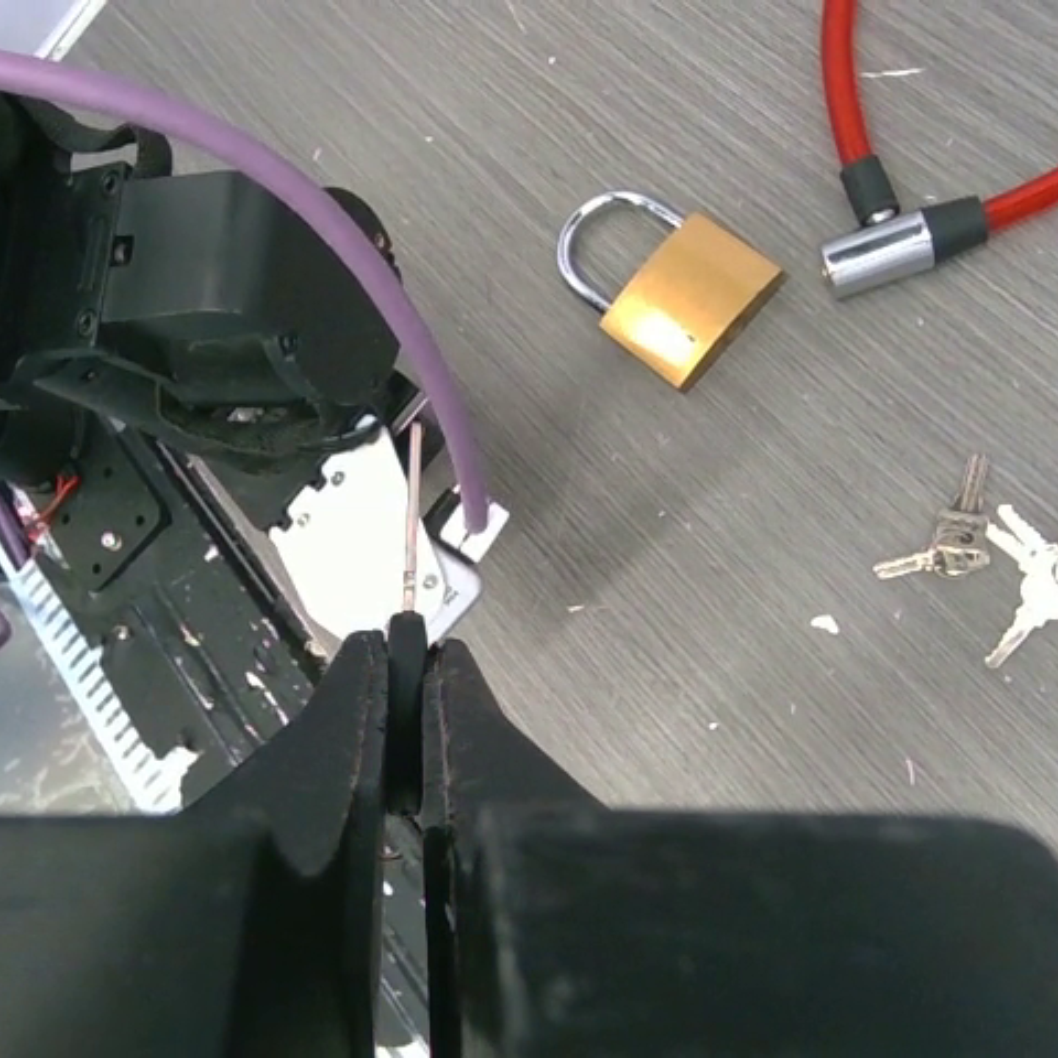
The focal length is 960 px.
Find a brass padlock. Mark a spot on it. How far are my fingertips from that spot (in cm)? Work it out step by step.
Where the fingertips would meet: at (403, 656), depth: about 14.9 cm
Brass padlock: at (704, 285), depth: about 41.7 cm
Ahead = object depth - fingertip depth = 41.7 - 14.9 = 26.8 cm
Right of the fingertips: about 12.6 cm
Down from the fingertips: about -13.0 cm
Straight-line distance = sqrt(ahead^2 + right^2 + down^2) = sqrt(26.8^2 + 12.6^2 + (-13.0)^2) = 32.3 cm
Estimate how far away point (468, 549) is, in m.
0.309
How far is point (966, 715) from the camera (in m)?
0.368
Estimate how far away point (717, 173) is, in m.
0.437
